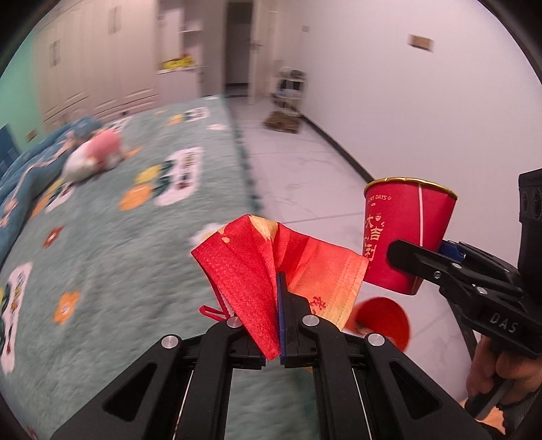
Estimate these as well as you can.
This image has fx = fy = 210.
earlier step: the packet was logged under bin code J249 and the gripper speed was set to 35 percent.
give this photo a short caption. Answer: a black gripper with a red packet above a flowery cover.
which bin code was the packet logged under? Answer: it was logged under bin code J249.
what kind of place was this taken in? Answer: a room inside a home
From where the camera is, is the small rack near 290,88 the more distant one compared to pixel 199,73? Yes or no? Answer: yes
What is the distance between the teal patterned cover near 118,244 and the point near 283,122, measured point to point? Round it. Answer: 212 cm
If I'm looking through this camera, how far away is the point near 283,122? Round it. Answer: 202 cm
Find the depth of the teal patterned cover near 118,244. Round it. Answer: 33 cm
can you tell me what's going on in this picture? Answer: a black gripper is reaching out with a shiny red packet near its tips, over a floral-patterned cover in a room with pale walls and floor.
